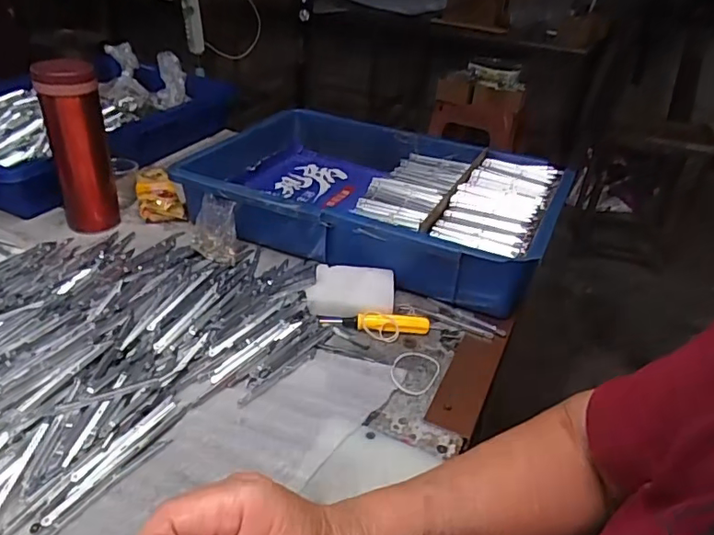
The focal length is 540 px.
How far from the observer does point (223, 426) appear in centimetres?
41.2

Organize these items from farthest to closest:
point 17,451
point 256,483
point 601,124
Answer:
point 601,124, point 17,451, point 256,483

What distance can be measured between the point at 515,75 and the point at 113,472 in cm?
145.1

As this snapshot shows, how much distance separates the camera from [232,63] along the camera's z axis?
2247 mm

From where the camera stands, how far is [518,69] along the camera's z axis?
1.510m

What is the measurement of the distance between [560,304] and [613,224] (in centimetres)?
45.4

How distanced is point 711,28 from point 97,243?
1.731 metres

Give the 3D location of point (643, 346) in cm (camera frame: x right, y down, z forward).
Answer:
(76.9, 21.1, 145.0)

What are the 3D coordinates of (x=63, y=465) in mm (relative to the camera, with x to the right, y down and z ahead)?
(-195, 132, 361)

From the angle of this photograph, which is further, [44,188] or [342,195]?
[342,195]

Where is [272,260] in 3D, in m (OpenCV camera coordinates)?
(-0.094, -0.008, 0.605)

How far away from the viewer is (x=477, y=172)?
0.644m

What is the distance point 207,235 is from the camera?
1.941ft

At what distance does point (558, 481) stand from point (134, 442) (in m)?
0.285

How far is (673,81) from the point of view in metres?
1.572

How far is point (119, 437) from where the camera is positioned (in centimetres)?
38.7

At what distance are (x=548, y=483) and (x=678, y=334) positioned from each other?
1.357 m

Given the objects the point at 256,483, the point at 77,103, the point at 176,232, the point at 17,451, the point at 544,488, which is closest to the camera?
the point at 256,483

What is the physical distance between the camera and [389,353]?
1.612ft

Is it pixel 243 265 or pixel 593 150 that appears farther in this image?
pixel 593 150

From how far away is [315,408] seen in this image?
16.69 inches

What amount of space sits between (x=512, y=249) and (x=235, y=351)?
275 mm
